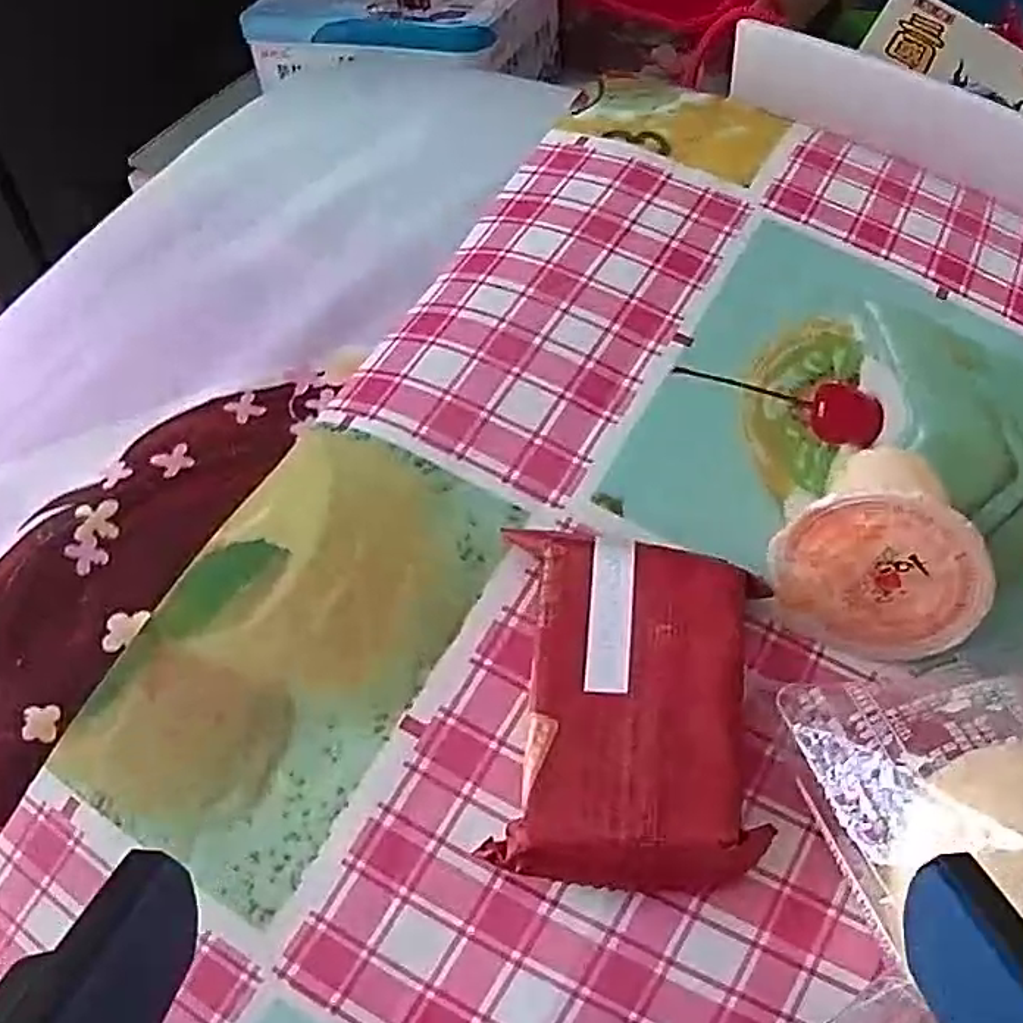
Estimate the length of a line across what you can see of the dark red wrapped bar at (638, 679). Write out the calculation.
Real span ≈ 6.9 cm
Endpoints: (620, 889), (651, 542)
Span in the image = √((651 - 620)² + (889 - 542)²) = 348 px
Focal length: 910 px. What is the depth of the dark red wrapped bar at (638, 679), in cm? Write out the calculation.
Distance from the camera = focal length × real span / span in the image = 910 × 6.9 / 348 = 18.0 cm
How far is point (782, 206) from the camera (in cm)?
25.3
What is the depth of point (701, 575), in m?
0.178
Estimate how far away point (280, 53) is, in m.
0.387
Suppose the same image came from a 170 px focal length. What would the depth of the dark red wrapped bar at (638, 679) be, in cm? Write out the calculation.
Distance from the camera = focal length × real span / span in the image = 170 × 6.9 / 348 = 3.4 cm
